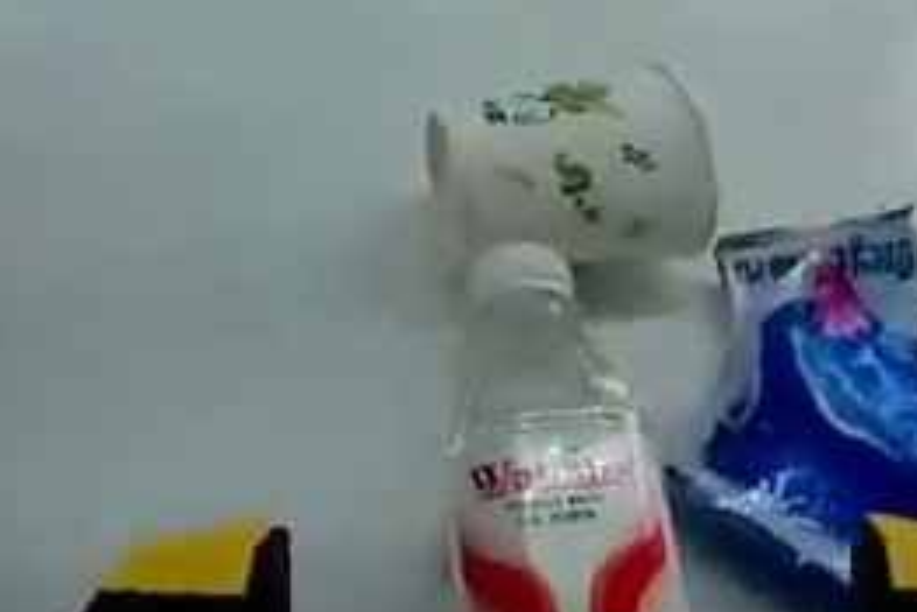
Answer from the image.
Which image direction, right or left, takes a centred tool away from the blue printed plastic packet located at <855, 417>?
Left

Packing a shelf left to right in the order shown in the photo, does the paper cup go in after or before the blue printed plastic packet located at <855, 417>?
Before

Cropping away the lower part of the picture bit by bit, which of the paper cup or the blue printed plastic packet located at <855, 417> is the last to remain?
The paper cup

